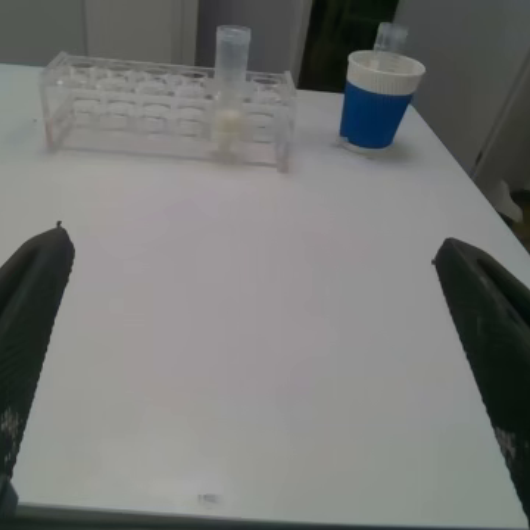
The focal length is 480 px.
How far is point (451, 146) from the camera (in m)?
1.577
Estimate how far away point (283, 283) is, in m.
0.349
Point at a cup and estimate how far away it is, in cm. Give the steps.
Pixel: (383, 78)
Endpoints: (375, 148), (388, 53)
Apparent span = sqrt((388 - 375)^2 + (148 - 53)^2) = 96 px
Actual span: about 9.6 cm
Distance from the camera = focal length * actual span / apparent span = 480 * 9.6 / 96 = 48.0 cm
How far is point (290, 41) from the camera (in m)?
1.140
